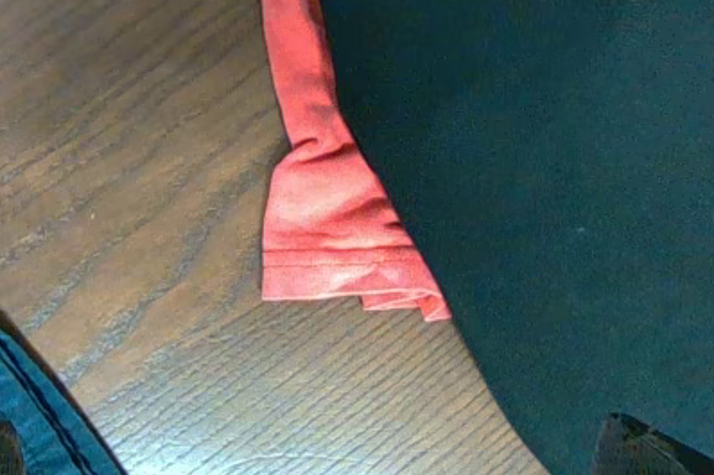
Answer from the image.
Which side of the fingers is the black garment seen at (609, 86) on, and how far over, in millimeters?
For the black garment seen at (609, 86): 125 mm right.
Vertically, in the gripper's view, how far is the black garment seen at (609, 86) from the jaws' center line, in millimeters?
Estimate: 35 mm up.
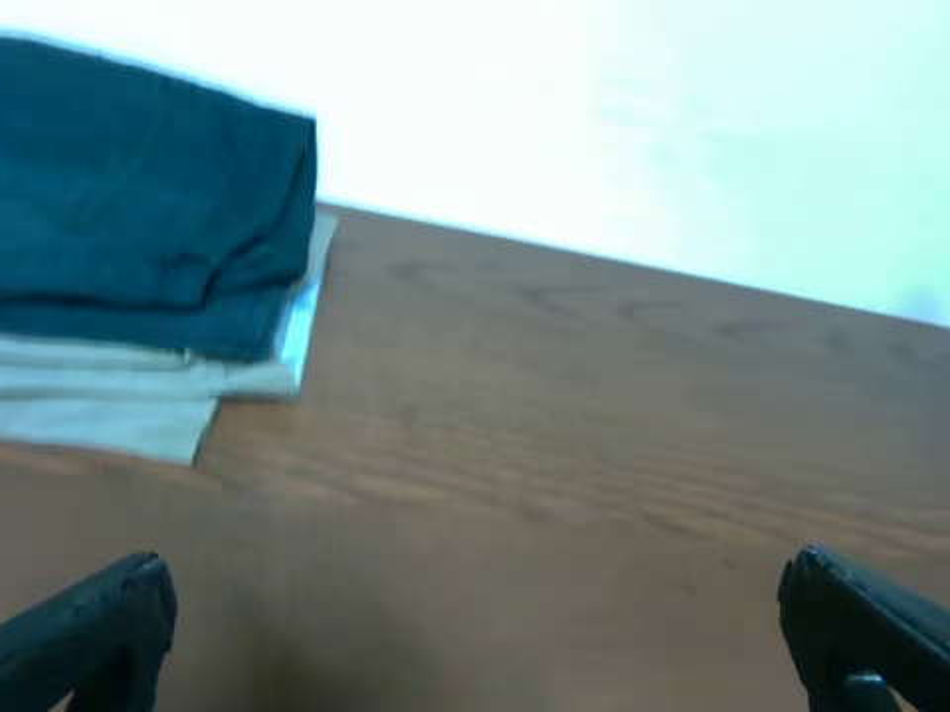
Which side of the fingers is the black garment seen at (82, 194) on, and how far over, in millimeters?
For the black garment seen at (82, 194): 242 mm left.
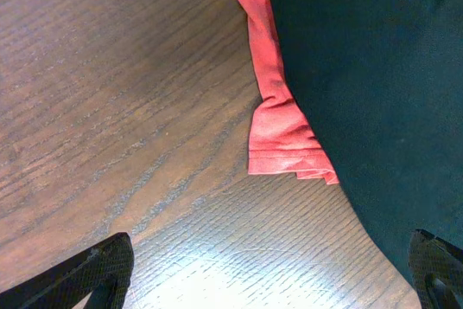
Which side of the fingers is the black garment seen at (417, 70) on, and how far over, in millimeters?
For the black garment seen at (417, 70): 128 mm right.
